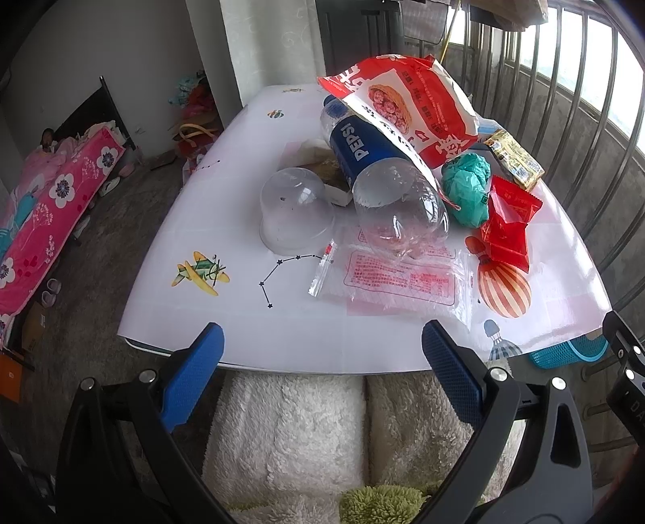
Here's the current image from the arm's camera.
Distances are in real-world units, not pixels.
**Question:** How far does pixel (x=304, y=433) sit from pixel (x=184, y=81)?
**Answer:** 176.7 centimetres

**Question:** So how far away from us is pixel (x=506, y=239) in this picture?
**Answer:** 18.1 centimetres

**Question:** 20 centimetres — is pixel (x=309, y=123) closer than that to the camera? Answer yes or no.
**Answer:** no

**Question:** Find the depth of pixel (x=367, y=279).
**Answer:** 21.0 centimetres

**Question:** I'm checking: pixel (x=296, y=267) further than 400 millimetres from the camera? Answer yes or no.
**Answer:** no

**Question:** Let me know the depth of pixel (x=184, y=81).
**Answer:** 106.7 centimetres

